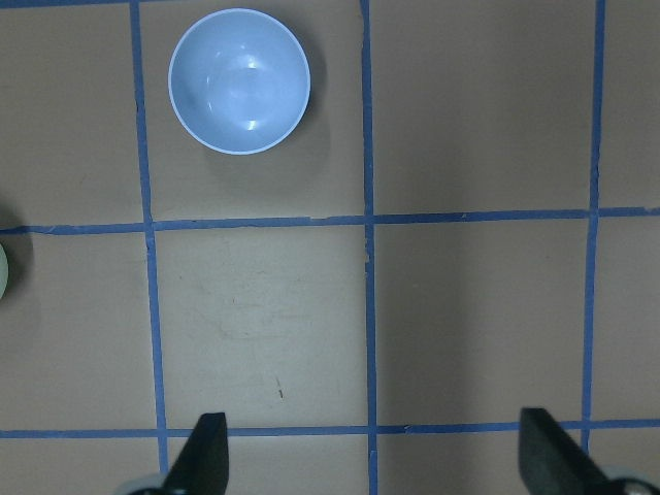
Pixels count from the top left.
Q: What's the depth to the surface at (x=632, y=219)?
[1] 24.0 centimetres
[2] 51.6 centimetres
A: 2
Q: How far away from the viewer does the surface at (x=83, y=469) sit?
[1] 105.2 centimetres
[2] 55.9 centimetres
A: 2
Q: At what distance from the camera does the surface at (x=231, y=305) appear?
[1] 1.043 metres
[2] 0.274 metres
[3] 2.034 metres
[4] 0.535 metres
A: 4
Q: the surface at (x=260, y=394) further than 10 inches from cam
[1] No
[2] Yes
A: 2
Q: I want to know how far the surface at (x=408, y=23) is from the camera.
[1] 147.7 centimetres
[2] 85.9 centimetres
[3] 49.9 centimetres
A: 3
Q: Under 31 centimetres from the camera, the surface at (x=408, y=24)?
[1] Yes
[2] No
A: 2
